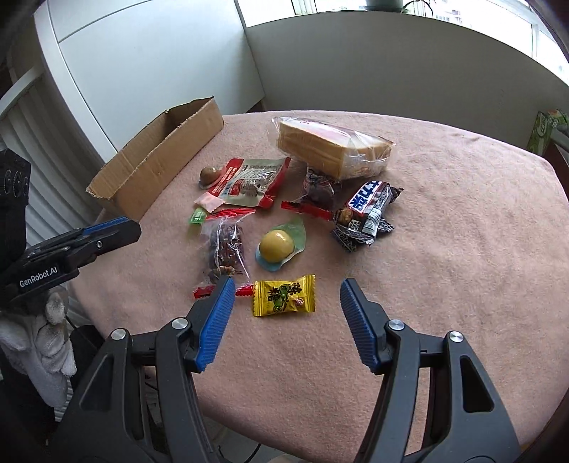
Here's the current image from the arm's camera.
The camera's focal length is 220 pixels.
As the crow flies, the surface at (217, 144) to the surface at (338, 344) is 0.338 m.
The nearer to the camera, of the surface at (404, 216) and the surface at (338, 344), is the surface at (338, 344).
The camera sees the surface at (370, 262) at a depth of 0.162 m.
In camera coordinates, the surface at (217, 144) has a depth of 0.341 m.
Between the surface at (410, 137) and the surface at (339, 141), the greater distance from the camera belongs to the surface at (410, 137).
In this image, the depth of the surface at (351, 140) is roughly 0.176 m.
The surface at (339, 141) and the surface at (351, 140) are 0.012 m apart.
